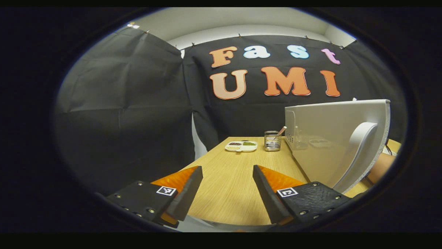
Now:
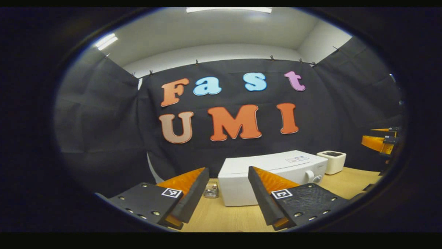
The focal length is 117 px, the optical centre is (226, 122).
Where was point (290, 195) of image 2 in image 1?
on the gripper
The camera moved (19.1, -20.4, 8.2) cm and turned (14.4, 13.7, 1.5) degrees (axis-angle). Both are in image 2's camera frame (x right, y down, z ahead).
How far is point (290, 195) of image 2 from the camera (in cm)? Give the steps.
Match in image 1: it moves with the camera, so can't triangulate
Estimated depth ≈ 6.1 cm
